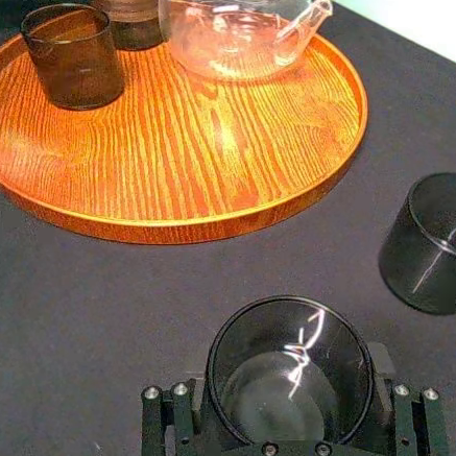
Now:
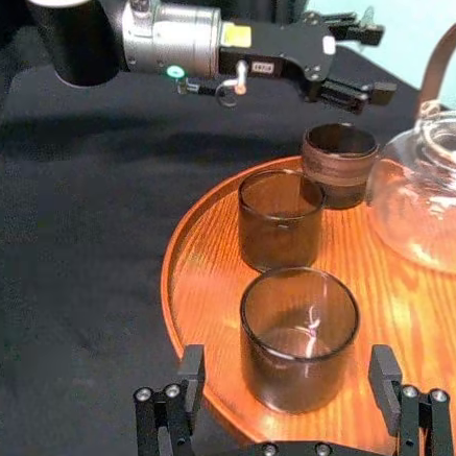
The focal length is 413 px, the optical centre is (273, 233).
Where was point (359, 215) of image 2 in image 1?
[161, 52]
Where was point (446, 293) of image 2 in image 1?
[241, 97]
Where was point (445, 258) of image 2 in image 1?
[236, 67]
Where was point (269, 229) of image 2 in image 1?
[62, 56]
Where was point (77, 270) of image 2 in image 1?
out of view
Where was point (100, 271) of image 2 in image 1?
out of view
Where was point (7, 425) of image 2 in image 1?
out of view
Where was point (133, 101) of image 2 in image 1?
out of view
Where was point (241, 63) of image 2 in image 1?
out of view
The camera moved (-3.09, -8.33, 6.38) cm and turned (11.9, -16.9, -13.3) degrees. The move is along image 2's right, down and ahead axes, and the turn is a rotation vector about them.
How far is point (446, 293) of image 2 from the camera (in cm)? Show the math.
Same point in image 1: (241, 97)
Lens distortion: small
With the camera's turn undone = (241, 97) rotated by (-11.9, 16.9, 13.3) degrees = (385, 195)
Parallax in y = 195 - 293 = -98 px
Pixels from centre = 195 - 233 = -38 px
Depth = (focal length · move down - pixels from centre · move ahead) / parallax = (413 · (-8.33) - (-38) · 6.38) / (-98) = (-3440.29 - (-242.44)) / (-98) = -3197.85 / (-98) = 32.6 cm
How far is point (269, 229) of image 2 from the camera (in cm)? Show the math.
Same point in image 1: (62, 56)
Lens distortion: small
With the camera's turn undone = (62, 56) rotated by (-11.9, 16.9, 13.3) degrees = (236, 136)
Parallax in y = 136 - 229 = -93 px
Pixels from centre = 136 - 233 = -97 px
Depth = (focal length · move down - pixels from centre · move ahead) / parallax = (413 · (-8.33) - (-97) · 6.38) / (-93) = (-3440.29 - (-618.86)) / (-93) = -2821.43 / (-93) = 30.3 cm
